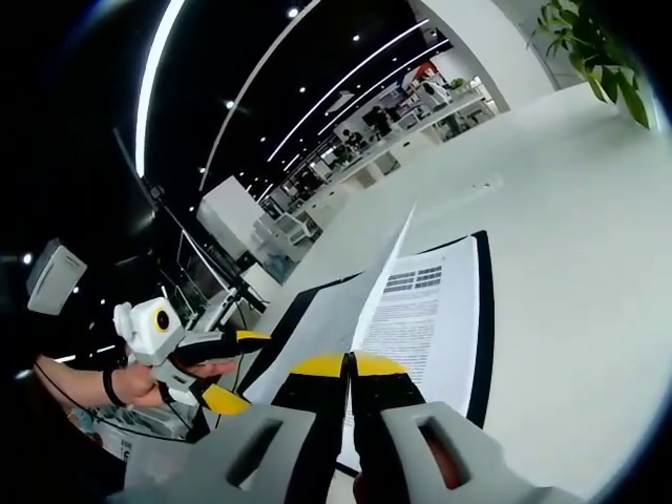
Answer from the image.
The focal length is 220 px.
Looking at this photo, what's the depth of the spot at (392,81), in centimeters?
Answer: 483.6 cm
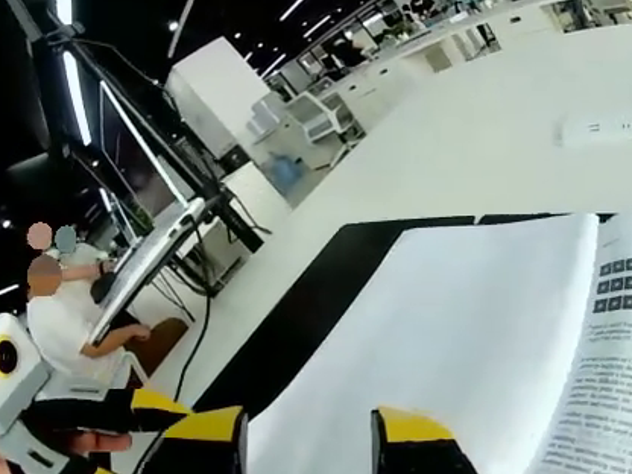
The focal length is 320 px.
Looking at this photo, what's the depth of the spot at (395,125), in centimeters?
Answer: 62.7 cm
